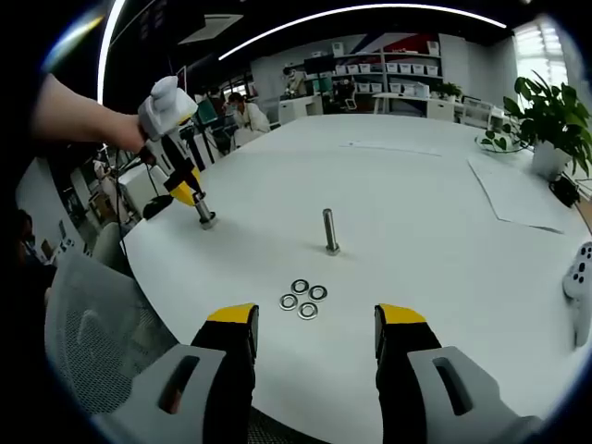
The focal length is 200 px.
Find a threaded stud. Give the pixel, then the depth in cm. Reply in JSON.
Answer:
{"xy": [328, 230], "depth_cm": 21.5}

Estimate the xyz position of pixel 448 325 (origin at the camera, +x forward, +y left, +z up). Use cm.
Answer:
(13.2, -13.3, -9.9)

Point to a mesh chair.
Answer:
(92, 324)

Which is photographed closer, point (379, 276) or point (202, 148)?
point (379, 276)

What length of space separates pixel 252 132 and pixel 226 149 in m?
0.47

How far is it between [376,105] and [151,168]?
3.26m

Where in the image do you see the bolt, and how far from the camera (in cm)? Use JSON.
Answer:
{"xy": [205, 215], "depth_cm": 31.7}

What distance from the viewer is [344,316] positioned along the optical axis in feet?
0.56

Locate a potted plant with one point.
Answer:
[548, 115]

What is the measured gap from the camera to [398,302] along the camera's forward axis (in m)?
0.17

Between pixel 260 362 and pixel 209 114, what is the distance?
7.963 feet

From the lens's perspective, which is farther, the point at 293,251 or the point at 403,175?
the point at 403,175

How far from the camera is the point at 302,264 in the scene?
0.23m

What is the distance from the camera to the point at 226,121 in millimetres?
2344

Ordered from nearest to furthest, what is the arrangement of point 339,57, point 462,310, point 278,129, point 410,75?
point 462,310 < point 278,129 < point 410,75 < point 339,57

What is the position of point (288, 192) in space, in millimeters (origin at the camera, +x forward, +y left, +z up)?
(370, 39, 54)

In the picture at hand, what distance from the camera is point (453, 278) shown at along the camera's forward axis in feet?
0.55

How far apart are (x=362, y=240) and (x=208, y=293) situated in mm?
209

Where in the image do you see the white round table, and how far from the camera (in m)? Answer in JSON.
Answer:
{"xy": [444, 213], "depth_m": 0.249}

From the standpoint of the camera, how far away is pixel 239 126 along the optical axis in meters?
2.33

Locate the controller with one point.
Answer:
[579,272]

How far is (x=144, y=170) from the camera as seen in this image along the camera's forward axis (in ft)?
4.99

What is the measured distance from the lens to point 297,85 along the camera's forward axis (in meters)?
3.78
